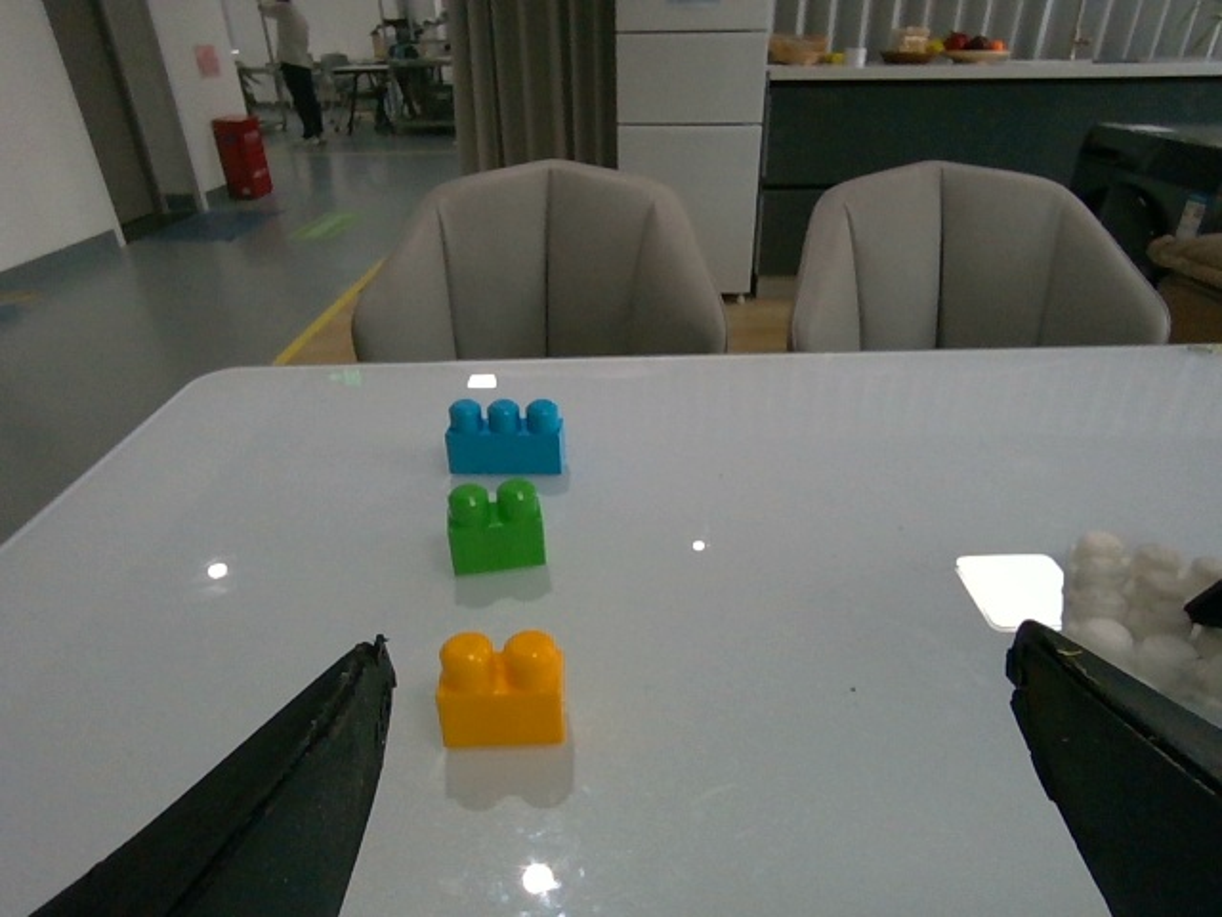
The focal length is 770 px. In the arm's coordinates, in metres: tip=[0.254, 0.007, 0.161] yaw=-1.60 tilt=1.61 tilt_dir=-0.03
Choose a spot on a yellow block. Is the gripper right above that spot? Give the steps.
Yellow block: pixel (503, 688)
Where the gripper would land: below the image
Error right in the image ~ -0.054 m
Error up in the image ~ 0.205 m
Image right, in the arm's axes = (cos(yaw), sin(yaw)) = (cos(-1.60), sin(-1.60)) = (-0.029, -1.000)
Image up, in the arm's axes = (-sin(yaw), cos(yaw)) = (1.000, -0.029)
Move = error right * image right + error up * image up = -0.054 * (-0.029, -1.000) + 0.205 * (1.000, -0.029) = (0.207, 0.048) m
Target = tip + move = (0.254, 0.007) + (0.207, 0.048) = (0.461, 0.055) m
Length of the move = sqrt(0.207**2 + 0.048**2) = 0.212 m
Lined up (within 0.02 m)? 0.212 >= 0.02, so no
